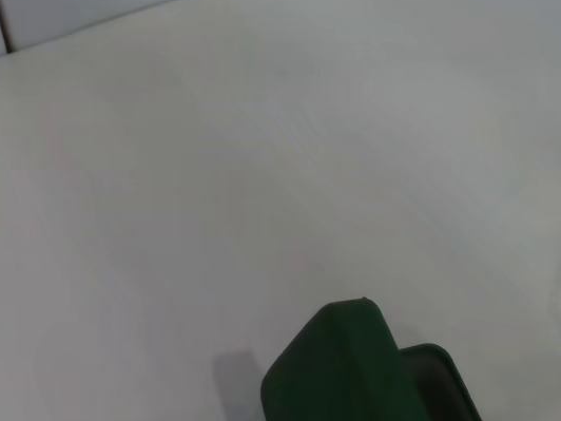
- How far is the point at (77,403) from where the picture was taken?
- Looks like 26.8 cm.
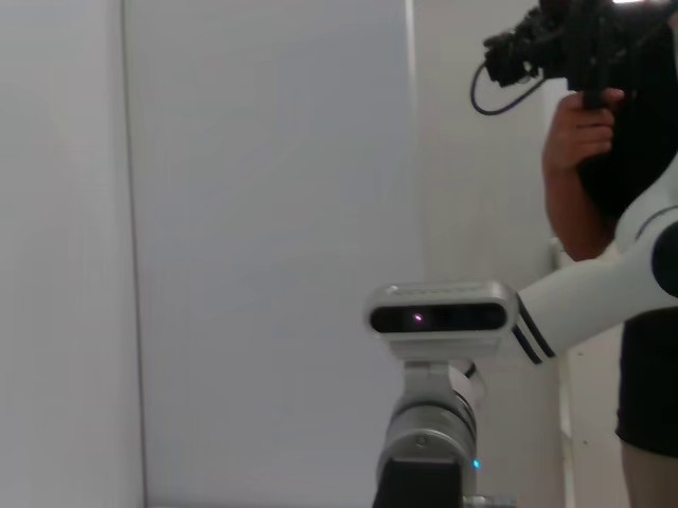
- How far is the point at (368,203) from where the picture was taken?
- Looks like 78.8 cm.
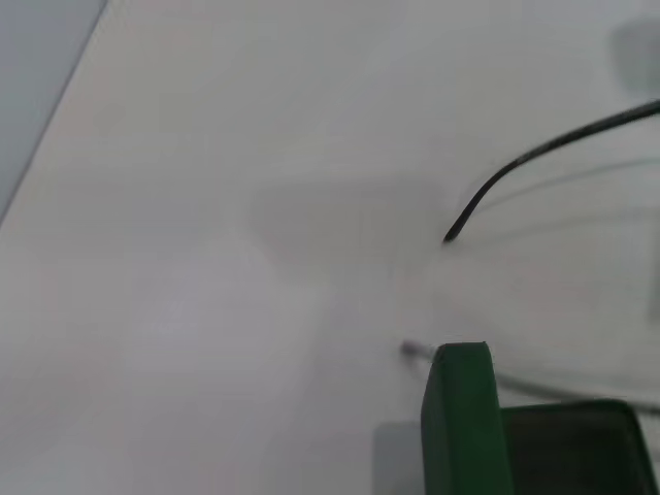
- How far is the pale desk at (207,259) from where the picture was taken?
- Looks like 36.5 cm.
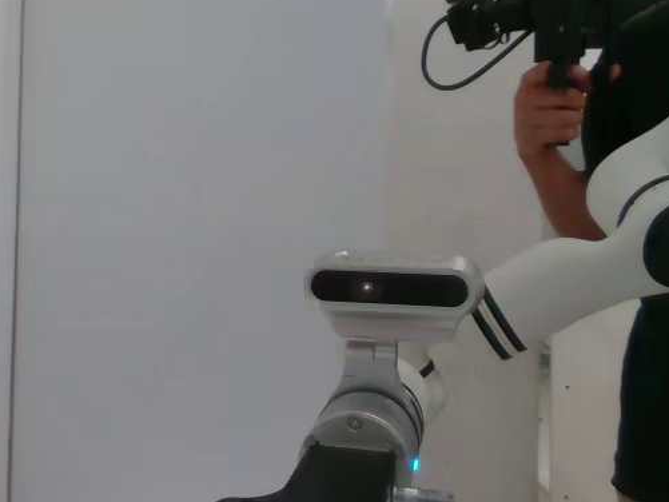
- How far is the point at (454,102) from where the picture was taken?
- Looks like 136.7 cm.
